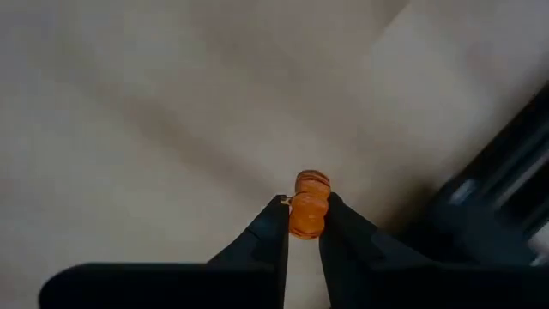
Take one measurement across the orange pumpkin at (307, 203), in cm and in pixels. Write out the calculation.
Actual size ≈ 1.3 cm
Opposite edges: (288, 200), (328, 208)
Size in the image = sqrt((328 - 288)^2 + (208 - 200)^2) = 41 px
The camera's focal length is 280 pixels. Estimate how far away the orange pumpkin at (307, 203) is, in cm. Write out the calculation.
Depth = focal length * actual size / size in the image = 280 * 1.3 / 41 = 8.9 cm
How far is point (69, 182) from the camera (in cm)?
15.7
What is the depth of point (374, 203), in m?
0.196
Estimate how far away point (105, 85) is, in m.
0.144
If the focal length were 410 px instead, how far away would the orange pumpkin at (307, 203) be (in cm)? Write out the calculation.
Depth = focal length * actual size / size in the image = 410 * 1.3 / 41 = 13.0 cm
